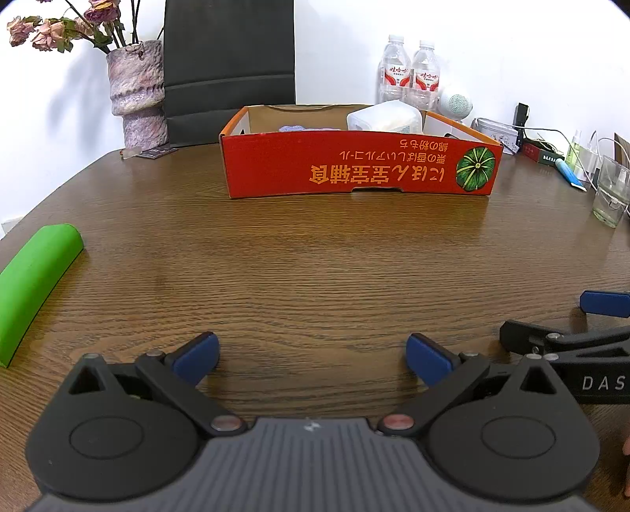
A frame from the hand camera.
How much farther from the camera is the point at x=240, y=184 than the point at x=96, y=258?
About 6.7 centimeters
Quick one: the point at x=502, y=269 nearer the lens than the point at x=410, y=488?
Nope
Quick one: depth of the point at x=91, y=381?
About 7.0 centimeters
